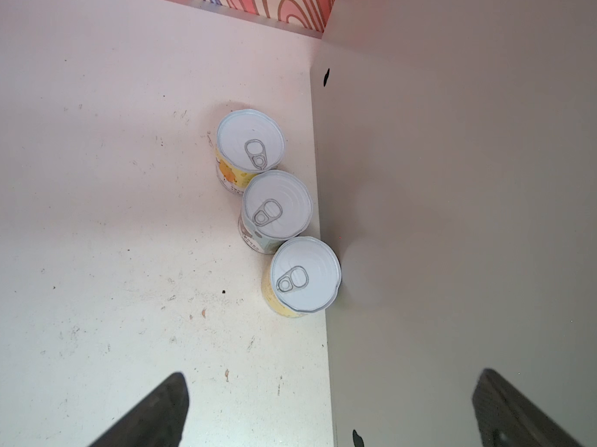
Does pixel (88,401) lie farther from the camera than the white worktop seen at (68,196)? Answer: no
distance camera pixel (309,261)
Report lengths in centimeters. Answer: 30.3 centimeters
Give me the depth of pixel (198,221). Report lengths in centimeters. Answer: 35.0 centimeters
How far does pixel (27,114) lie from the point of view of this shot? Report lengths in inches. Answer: 13.6 inches
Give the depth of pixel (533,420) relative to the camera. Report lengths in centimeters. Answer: 6.5 centimeters
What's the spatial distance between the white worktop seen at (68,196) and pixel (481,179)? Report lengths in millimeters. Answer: 378 millimeters
